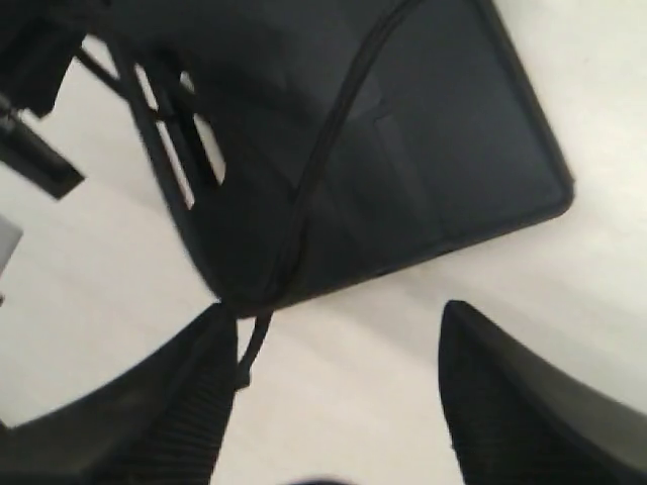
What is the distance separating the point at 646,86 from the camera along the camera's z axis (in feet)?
0.874

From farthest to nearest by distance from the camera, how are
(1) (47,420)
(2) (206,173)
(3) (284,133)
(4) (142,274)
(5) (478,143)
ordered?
(4) (142,274) > (2) (206,173) > (3) (284,133) > (5) (478,143) > (1) (47,420)

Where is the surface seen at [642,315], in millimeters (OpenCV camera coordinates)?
(171, 50, 270)

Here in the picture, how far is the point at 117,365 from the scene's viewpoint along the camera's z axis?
16.52 inches

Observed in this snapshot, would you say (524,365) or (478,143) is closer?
(524,365)

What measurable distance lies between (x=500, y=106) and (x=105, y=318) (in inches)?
13.87

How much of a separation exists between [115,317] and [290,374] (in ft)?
0.543

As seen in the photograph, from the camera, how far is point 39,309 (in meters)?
0.455

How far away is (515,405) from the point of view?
0.084 metres

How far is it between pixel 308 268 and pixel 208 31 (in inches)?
6.15

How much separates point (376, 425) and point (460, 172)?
0.600 ft

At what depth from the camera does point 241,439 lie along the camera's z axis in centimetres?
37.3

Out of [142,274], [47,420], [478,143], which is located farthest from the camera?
[142,274]

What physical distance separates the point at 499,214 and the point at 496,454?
0.550 ft

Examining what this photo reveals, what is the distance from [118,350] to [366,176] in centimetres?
27.9

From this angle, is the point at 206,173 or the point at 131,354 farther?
the point at 131,354

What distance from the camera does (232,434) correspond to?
1.233ft

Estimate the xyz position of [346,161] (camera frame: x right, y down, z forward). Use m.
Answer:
(0.013, -0.034, 0.270)

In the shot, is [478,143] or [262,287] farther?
[262,287]

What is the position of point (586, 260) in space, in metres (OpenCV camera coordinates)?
(0.147, 0.021, 0.279)

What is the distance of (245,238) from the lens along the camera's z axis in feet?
0.977

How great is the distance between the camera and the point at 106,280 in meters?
0.421

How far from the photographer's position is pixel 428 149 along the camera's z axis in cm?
25.2
